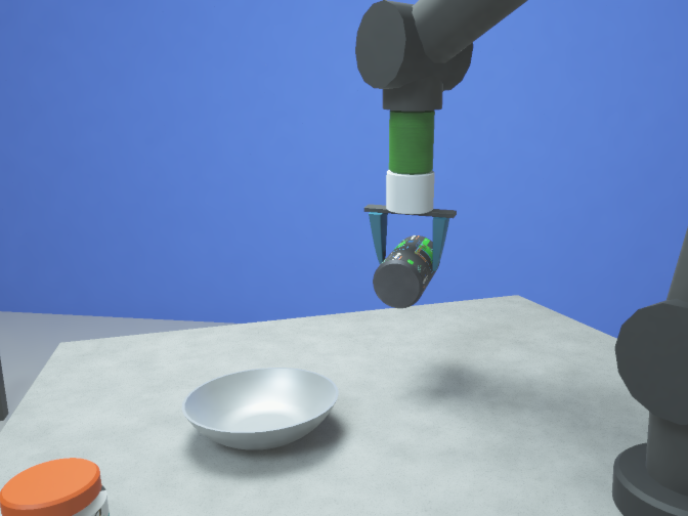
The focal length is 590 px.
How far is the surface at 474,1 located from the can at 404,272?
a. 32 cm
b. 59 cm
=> a. 32 cm
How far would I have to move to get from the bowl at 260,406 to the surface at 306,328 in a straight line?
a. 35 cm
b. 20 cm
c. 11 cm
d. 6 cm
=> a. 35 cm
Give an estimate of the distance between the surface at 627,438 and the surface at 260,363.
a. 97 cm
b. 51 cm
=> b. 51 cm
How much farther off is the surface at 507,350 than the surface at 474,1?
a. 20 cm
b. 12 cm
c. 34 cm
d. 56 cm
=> c. 34 cm
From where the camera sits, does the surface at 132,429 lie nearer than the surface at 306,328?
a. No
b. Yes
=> b. Yes
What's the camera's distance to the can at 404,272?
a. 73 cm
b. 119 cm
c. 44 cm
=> a. 73 cm
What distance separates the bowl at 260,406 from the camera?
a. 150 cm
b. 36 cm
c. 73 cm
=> c. 73 cm
